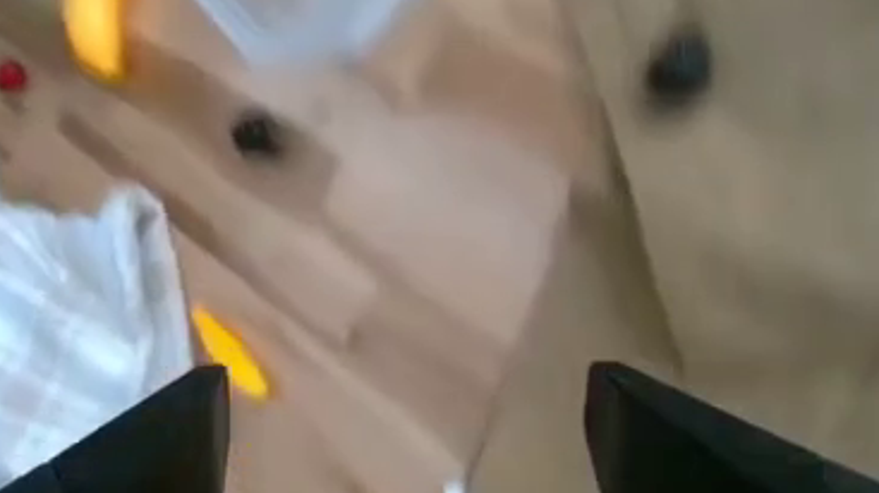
- the tan cloth near (x=825, y=259) left or right of hand: Right
- the tan cloth near (x=825, y=259) offset from the gripper tips along pointing direction: 6 inches
